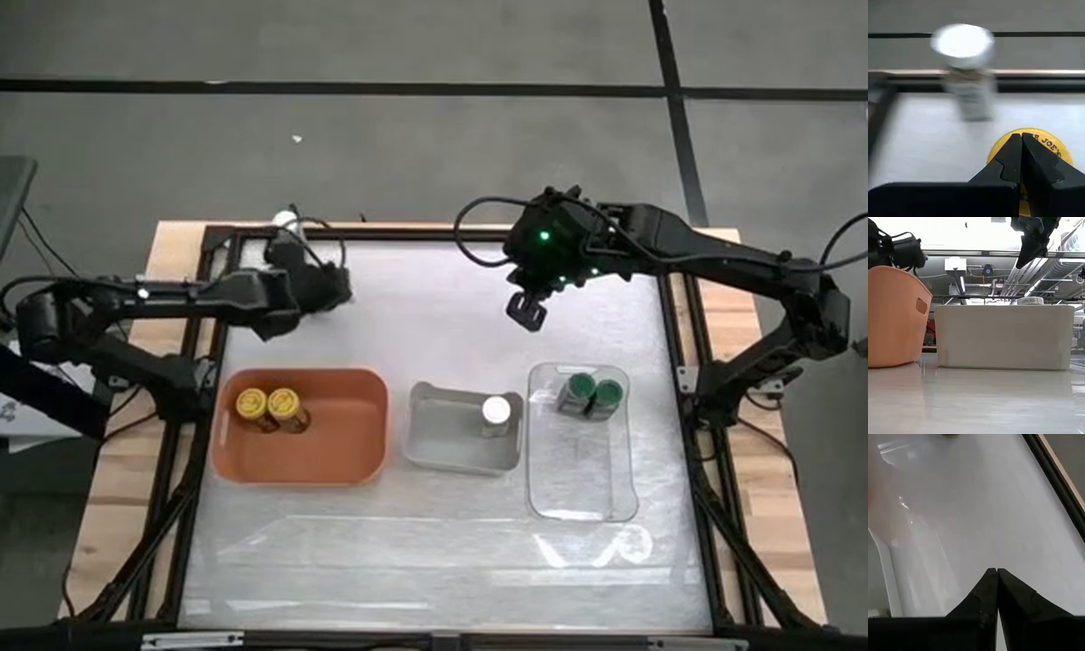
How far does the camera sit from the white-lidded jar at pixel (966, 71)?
17.6 centimetres

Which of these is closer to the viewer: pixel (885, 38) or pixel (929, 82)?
pixel (929, 82)

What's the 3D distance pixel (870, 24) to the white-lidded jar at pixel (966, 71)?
213.3 centimetres

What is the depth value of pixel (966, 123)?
25.2 centimetres

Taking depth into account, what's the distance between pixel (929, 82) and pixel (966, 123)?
8.1 centimetres

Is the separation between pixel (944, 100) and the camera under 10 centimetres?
no

